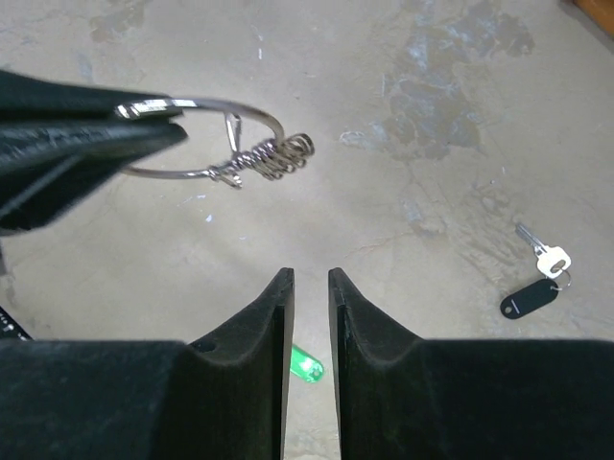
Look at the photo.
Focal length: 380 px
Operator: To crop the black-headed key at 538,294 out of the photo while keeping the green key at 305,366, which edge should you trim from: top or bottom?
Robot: Top.
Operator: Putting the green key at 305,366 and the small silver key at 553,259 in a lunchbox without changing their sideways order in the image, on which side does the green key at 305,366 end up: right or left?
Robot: Left.
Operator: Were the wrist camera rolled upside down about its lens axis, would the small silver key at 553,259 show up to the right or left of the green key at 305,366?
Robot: Left.
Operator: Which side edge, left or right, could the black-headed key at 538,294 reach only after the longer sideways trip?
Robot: Left.
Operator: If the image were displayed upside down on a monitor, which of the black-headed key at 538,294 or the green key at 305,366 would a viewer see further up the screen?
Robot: The green key.
